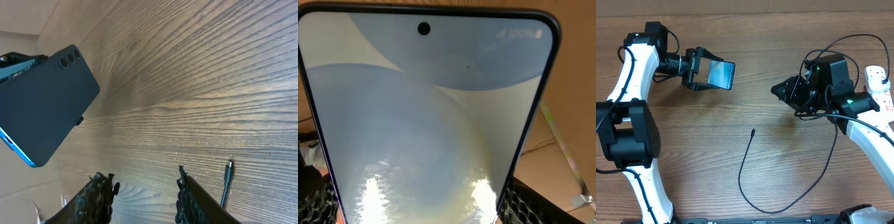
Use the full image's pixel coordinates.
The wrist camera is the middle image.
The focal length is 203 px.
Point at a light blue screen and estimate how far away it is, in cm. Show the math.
Location: (423, 124)
Edge pixels: (313, 113), (532, 119)
Apparent span = sqrt((532 - 313)^2 + (119 - 113)^2) = 219 px
Actual span ≈ 7.5 cm
Distance = focal length * actual span / apparent span = 203 * 7.5 / 219 = 7.0 cm
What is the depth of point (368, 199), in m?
0.09
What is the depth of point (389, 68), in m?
0.06
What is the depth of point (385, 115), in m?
0.07
